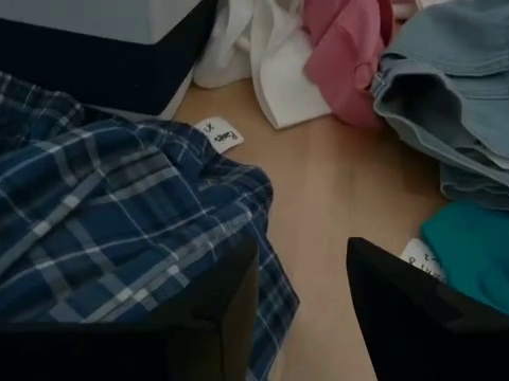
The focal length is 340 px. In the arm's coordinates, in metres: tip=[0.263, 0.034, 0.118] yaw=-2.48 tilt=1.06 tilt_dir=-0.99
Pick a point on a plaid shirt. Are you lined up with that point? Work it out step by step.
Plaid shirt: pixel (92, 206)
Going straight down, the gripper lands at: (271, 334)
Gap right in the picture ≈ -0.089 m
Gap up in the picture ≈ 0.042 m
Picture right, in the arm's axes = (cos(yaw), sin(yaw)) = (cos(-2.48), sin(-2.48)) = (-0.789, -0.614)
Picture up, in the arm's axes = (-sin(yaw), cos(yaw)) = (0.614, -0.789)
Move = gap right · picture right + gap up · picture up = -0.089 · (-0.789, -0.614) + 0.042 · (0.614, -0.789) = (0.096, 0.022) m
Target = tip + move = (0.263, 0.034) + (0.096, 0.022) = (0.359, 0.056) m
Length of the move = √(0.096² + 0.022²) = 0.098 m
Lined up (within 0.02 m)? 0.098 ≥ 0.02, so no
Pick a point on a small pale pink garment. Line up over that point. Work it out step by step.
Small pale pink garment: pixel (347, 24)
Going straight down, the gripper lands at: (271, 334)
Gap right in the picture ≈ 0.059 m
Gap up in the picture ≈ 0.255 m
Picture right, in the arm's axes = (cos(yaw), sin(yaw)) = (cos(-2.48), sin(-2.48)) = (-0.789, -0.614)
Picture up, in the arm's axes = (-sin(yaw), cos(yaw)) = (0.614, -0.789)
Move = gap right · picture right + gap up · picture up = 0.059 · (-0.789, -0.614) + 0.255 · (0.614, -0.789) = (0.110, -0.237) m
Target = tip + move = (0.263, 0.034) + (0.110, -0.237) = (0.373, -0.203) m
Length of the move = √(0.110² + (-0.237)²) = 0.261 m
Lined up already (within 0.02 m)? 0.261 ≥ 0.02, so no
